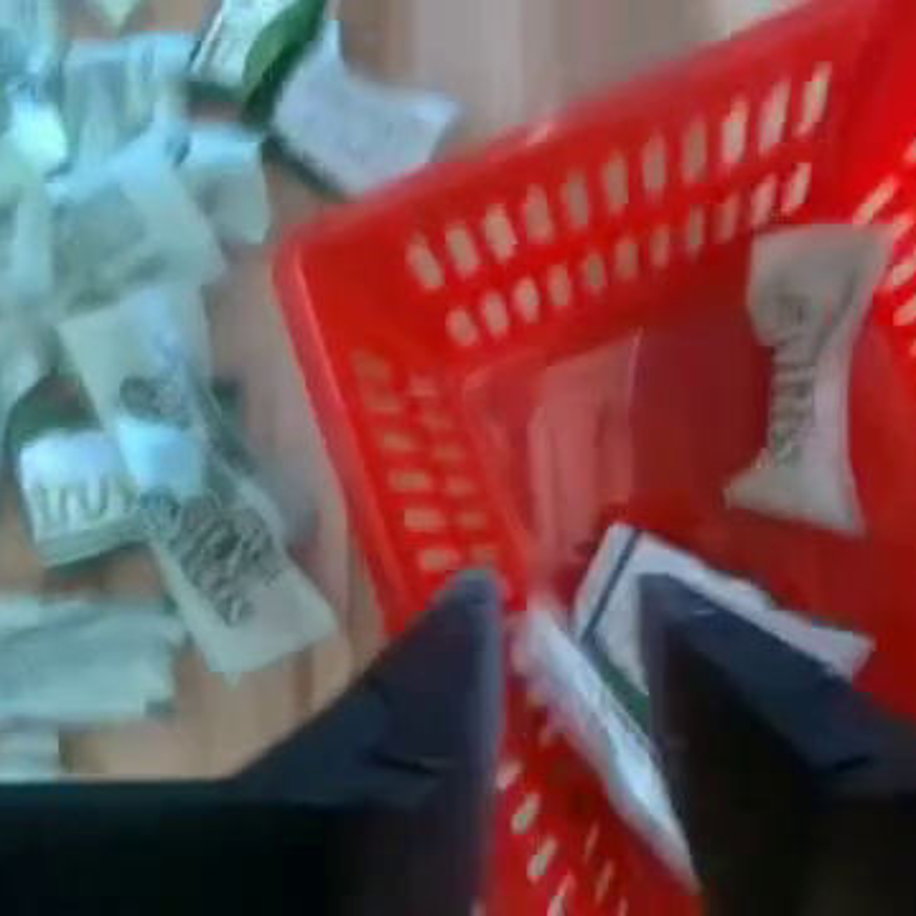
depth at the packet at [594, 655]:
16 cm
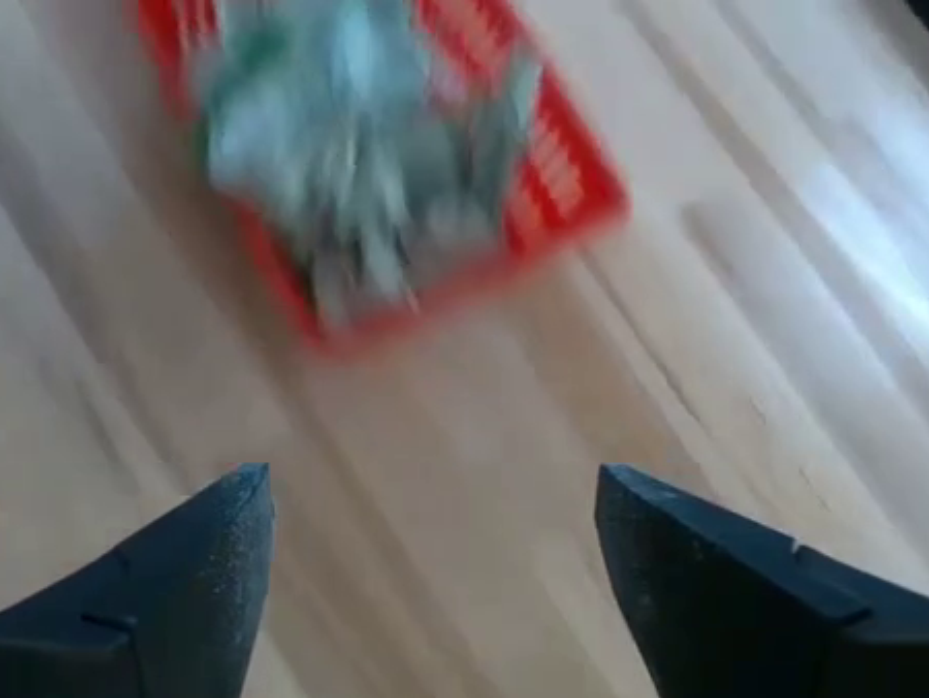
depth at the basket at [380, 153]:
21 cm
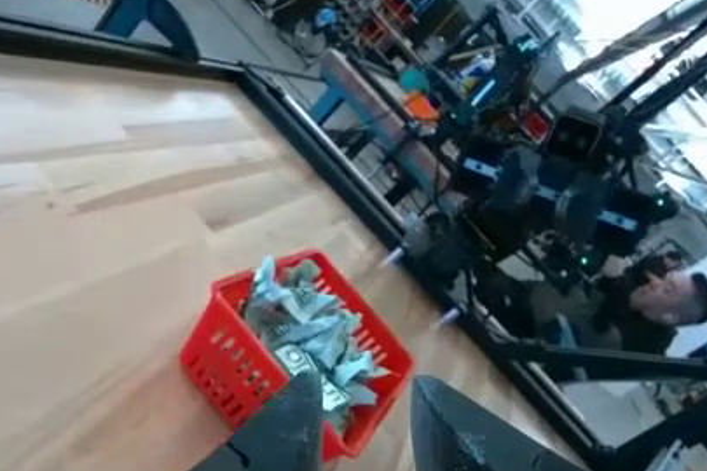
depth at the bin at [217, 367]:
30 cm
